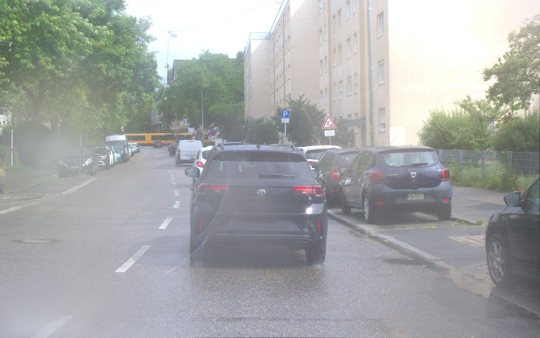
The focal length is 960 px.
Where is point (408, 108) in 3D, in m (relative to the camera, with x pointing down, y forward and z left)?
(-3.18, 53.77, -7.83)

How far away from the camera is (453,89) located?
53812 mm

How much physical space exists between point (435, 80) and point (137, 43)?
20.2m

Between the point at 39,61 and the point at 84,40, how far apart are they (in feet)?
7.35

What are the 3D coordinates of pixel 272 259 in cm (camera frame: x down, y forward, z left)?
(111, 1147, -5)

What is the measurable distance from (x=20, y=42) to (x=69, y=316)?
29309 millimetres

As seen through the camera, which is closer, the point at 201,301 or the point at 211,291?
the point at 201,301

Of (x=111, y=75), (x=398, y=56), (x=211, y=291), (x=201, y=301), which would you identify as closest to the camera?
(x=201, y=301)

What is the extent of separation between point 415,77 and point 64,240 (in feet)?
134

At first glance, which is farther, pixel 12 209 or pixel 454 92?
pixel 454 92

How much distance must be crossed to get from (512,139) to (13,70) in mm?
18332

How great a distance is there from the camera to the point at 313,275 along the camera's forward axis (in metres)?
11.5

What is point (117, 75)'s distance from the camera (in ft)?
190

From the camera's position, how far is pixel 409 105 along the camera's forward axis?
5374 centimetres

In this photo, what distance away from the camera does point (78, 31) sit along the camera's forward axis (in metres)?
36.1

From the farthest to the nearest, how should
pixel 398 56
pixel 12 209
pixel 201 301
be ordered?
pixel 398 56, pixel 12 209, pixel 201 301

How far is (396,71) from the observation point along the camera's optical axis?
176 feet

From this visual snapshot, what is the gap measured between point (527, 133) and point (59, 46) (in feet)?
55.1

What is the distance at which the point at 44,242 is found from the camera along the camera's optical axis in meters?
14.4

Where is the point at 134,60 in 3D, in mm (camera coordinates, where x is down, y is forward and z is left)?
(-6440, 59445, 8222)

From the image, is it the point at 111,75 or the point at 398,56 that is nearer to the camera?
the point at 398,56

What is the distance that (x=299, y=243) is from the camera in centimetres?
1149

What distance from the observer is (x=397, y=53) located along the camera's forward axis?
5367 centimetres
